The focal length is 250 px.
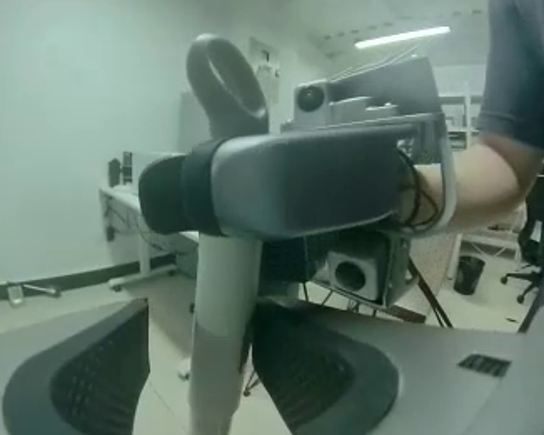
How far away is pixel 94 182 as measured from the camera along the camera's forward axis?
143.2 cm

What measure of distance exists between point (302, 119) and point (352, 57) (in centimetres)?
478.6

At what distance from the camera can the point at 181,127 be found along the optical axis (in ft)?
5.904

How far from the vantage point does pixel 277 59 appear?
2445 mm

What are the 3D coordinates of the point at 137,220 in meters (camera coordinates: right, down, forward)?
(-1.002, 0.053, 1.734)

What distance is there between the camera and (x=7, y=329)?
0.913 m

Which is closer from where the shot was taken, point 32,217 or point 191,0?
point 32,217

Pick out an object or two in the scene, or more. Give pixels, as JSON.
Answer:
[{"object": "pole", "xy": [216, 299]}]

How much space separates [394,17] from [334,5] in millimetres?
923

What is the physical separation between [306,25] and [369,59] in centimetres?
138.6

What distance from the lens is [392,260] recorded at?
0.152m

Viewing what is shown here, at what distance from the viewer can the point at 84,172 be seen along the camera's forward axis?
1357mm

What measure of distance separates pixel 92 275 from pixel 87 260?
0.432ft

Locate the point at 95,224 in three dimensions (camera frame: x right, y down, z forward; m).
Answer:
(-1.228, 0.092, 1.513)

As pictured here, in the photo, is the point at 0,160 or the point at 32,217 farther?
the point at 32,217

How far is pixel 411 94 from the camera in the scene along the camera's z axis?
0.453 ft

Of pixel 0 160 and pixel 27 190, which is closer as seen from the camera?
pixel 0 160

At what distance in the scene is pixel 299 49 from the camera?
2897 millimetres
